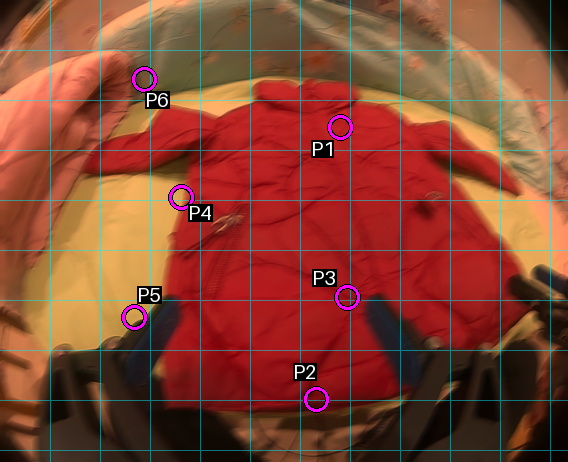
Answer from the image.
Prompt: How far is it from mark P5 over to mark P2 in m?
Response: 0.225 metres

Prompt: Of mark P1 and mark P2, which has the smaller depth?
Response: mark P2

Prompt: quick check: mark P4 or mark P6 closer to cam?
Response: mark P4

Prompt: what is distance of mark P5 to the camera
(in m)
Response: 0.217 metres

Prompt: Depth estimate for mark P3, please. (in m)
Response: 0.213 metres

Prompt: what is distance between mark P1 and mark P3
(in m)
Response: 0.359 metres

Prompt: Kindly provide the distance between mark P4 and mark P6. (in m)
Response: 0.476 metres

